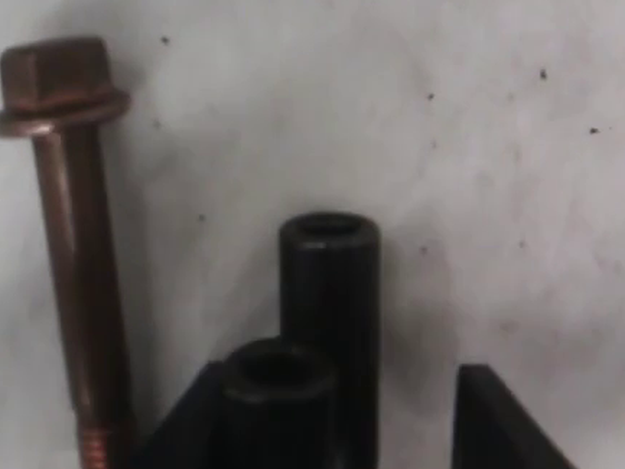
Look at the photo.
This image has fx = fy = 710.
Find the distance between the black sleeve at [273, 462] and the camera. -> 90mm
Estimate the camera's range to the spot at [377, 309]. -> 113mm
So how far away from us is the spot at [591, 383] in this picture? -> 138mm
